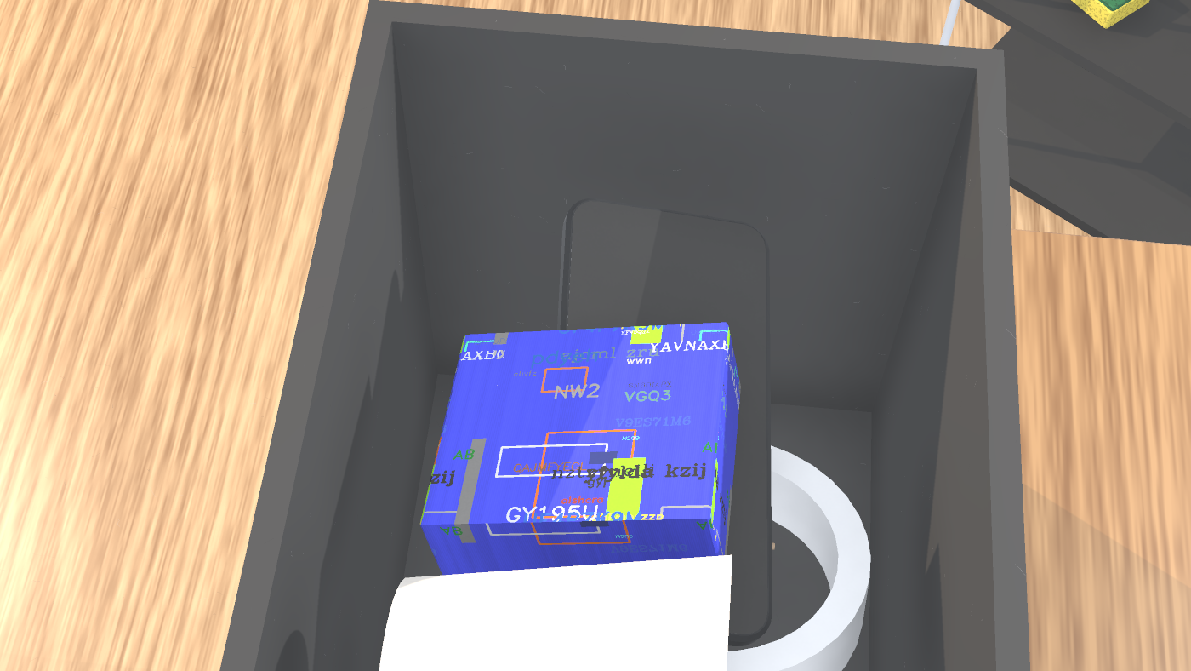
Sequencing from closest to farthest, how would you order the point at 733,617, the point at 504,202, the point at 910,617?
the point at 733,617, the point at 910,617, the point at 504,202

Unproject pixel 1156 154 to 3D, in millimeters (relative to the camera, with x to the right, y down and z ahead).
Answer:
(607, -196, 1832)

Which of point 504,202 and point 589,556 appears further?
point 504,202

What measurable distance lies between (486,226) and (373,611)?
0.14 metres

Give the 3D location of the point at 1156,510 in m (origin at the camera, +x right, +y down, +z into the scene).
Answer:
(0.228, 0.071, 0.689)

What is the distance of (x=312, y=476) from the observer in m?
0.47

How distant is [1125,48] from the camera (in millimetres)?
1631

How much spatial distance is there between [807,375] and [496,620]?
28.6cm

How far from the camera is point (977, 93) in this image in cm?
52.1

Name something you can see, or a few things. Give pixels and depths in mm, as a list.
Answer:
- box (585, 449): 493 mm

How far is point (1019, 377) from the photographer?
2.368 feet

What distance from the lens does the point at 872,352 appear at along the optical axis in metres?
0.67

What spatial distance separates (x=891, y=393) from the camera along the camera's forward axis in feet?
2.14

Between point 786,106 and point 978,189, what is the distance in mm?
75

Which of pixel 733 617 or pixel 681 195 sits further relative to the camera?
pixel 681 195

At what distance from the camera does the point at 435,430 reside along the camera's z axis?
27.61 inches

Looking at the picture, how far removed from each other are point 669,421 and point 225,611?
1.14 metres

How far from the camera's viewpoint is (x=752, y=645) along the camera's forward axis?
653 millimetres
